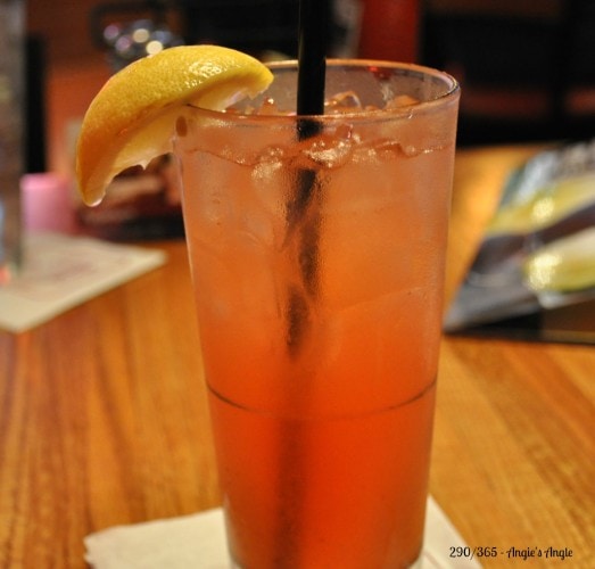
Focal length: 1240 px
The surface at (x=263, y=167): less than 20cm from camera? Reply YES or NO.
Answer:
NO.
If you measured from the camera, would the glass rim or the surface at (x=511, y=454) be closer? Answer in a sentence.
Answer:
It looks like the glass rim is nearer.
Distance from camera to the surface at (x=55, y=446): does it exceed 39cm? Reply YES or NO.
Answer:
YES.
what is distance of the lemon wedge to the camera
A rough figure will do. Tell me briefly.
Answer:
Roughly 37cm.
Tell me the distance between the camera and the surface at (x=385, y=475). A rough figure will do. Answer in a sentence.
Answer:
It's 39cm away.
